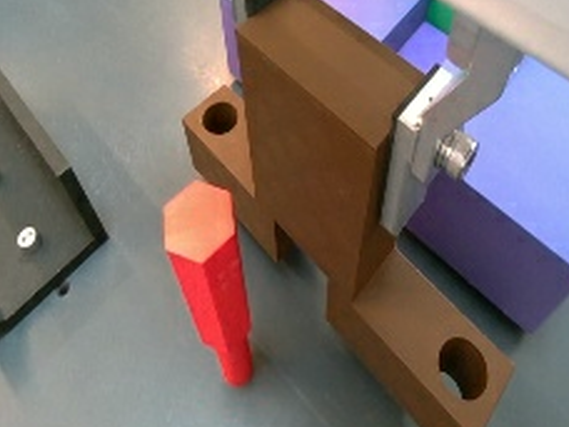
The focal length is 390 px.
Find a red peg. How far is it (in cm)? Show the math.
Position in the image: (215, 280)
Endpoints: (180, 289), (242, 279)
Span in pixels = sqrt((242 - 180)**2 + (289 - 279)**2) = 63 px
Real span ~ 2.0 cm
Distance = focal length * real span / span in pixels = 390 * 2.0 / 63 = 12.4 cm
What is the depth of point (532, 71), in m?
0.218
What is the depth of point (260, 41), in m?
0.130
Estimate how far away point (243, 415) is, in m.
0.187
